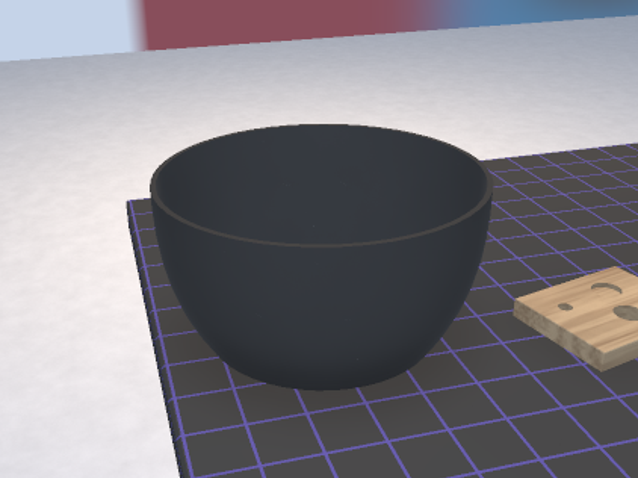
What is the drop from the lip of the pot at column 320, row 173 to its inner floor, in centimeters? 10.1
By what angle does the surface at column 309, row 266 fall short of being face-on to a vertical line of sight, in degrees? 89
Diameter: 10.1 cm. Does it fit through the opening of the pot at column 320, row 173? Yes
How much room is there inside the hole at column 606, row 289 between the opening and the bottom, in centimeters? 0.4
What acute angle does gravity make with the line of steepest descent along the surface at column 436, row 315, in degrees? 15
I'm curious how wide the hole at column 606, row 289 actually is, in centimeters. 2.0
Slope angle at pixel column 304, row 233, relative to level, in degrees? 67
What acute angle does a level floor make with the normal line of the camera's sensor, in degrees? 25
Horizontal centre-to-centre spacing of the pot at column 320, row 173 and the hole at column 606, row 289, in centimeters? 19.5
